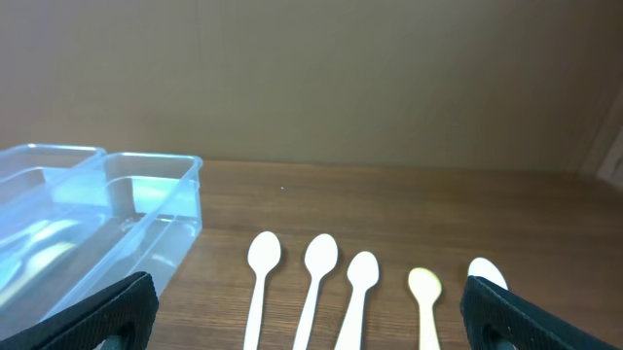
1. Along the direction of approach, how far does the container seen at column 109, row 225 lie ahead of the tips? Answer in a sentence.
It's 28.8 cm.
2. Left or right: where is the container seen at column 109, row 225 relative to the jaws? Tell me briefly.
Left, no doubt.
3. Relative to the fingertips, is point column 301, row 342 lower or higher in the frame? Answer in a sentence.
In the frame, point column 301, row 342 appears lower than the fingertips.
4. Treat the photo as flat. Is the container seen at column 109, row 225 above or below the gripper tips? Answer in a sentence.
In the photo, the container seen at column 109, row 225 is above the gripper tips.
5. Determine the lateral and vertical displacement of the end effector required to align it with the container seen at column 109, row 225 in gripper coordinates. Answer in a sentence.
It's 27.5 cm left and 17.1 cm down.
